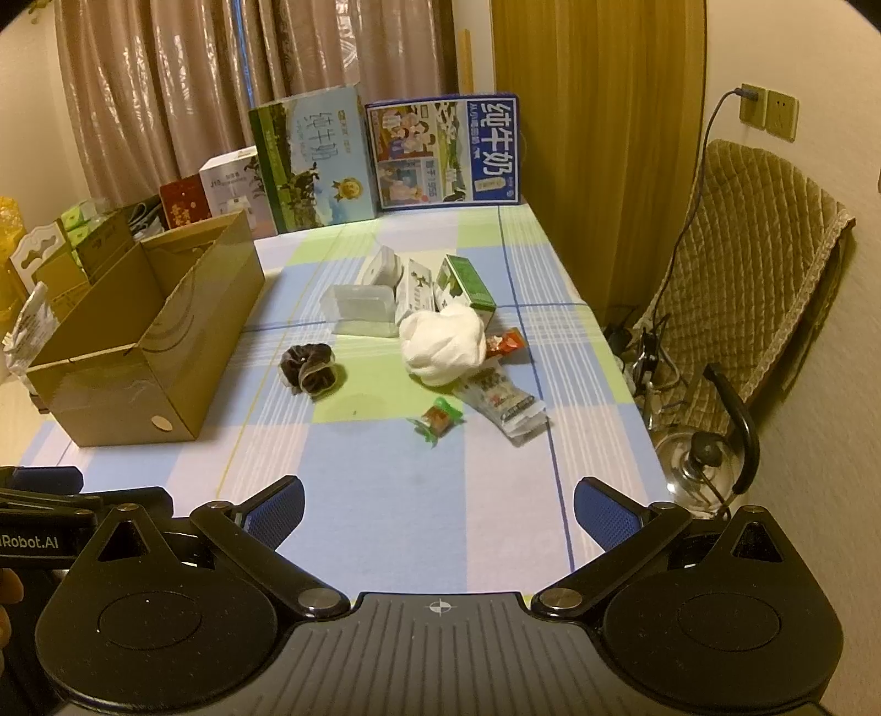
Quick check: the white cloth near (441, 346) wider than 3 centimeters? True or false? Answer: true
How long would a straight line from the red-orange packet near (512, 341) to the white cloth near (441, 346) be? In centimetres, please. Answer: 8.2 centimeters
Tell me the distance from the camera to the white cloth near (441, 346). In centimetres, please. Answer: 37.3 centimeters
